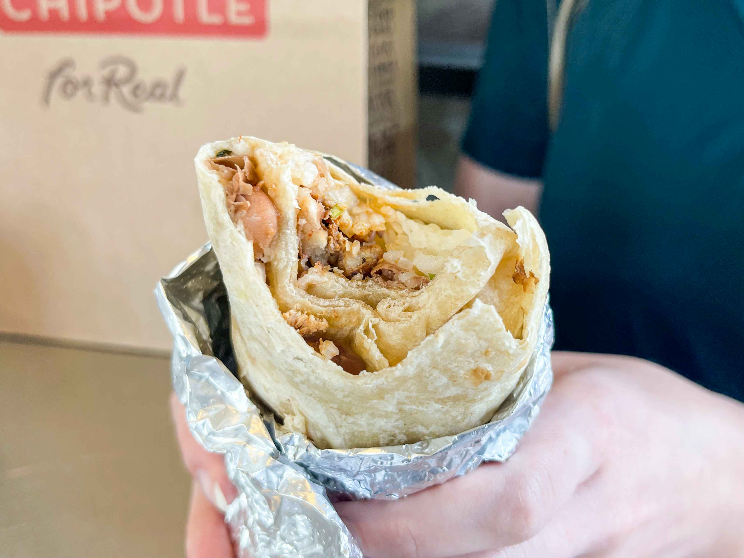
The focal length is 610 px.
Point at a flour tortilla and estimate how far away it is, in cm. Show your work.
Location: (385, 326)
Opposite edges: (219, 258), (525, 362)
Apparent span = sqrt((525 - 219)^2 + (362 - 258)^2) = 323 px
Physical span: about 7.5 cm
Depth = focal length * physical span / apparent span = 610 * 7.5 / 323 = 14.2 cm
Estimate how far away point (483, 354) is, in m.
0.13
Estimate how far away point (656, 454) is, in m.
0.18
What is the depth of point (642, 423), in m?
0.18
